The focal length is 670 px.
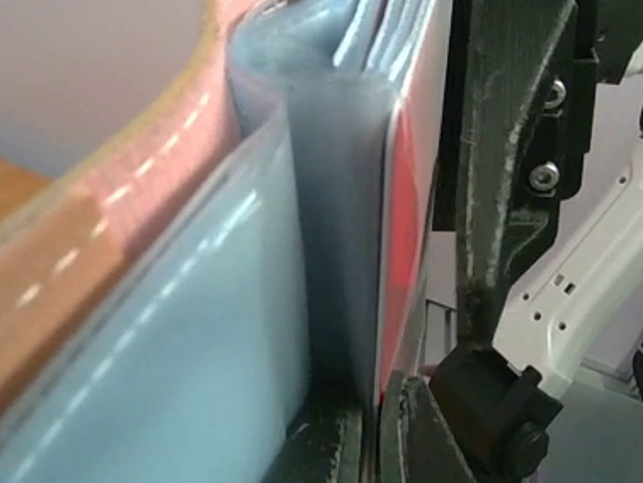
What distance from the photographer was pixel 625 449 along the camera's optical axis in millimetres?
684

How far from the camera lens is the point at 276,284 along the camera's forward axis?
3.47 inches

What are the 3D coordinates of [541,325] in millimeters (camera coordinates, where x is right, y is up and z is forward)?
(153, -58, 460)

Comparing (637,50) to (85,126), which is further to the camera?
(85,126)

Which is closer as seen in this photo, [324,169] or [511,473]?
[324,169]

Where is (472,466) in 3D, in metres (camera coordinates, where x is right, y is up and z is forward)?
(0.107, -0.158, 0.480)

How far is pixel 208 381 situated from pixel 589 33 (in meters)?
0.13

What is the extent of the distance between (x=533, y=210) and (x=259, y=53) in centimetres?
9.4

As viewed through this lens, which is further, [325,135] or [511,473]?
[511,473]

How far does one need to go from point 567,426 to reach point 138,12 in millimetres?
638

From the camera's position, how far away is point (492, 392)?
0.46 metres

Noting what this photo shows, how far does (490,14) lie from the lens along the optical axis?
0.451 ft

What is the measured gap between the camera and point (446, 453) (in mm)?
73

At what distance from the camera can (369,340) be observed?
0.10 meters

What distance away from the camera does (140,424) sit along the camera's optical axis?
7.2cm

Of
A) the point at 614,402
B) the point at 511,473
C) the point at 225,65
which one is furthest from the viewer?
the point at 614,402

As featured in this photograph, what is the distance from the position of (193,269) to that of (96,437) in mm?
19

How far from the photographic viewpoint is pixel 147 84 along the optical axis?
2.502 feet

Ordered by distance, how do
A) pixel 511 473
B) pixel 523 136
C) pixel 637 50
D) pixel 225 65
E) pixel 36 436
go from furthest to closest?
pixel 511 473 > pixel 637 50 > pixel 523 136 > pixel 225 65 > pixel 36 436

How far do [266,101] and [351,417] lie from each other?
4.2 cm

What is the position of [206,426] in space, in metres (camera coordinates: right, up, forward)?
(-0.013, -0.021, 0.079)

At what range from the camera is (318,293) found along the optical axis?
3.80 inches
